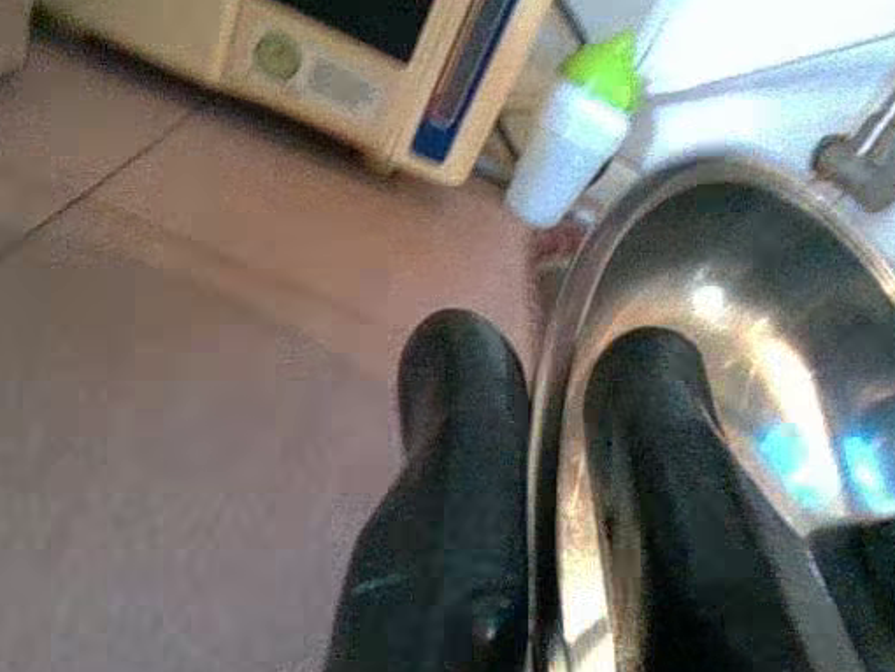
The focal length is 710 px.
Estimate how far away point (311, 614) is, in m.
0.168
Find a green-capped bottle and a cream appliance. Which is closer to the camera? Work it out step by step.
Green-capped bottle: pixel (574, 128), depth ≈ 38.9 cm
Cream appliance: pixel (343, 18), depth ≈ 30.0 cm
Depths: 30.0 < 38.9
Closer: cream appliance
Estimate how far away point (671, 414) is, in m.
0.077
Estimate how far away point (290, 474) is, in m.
0.197
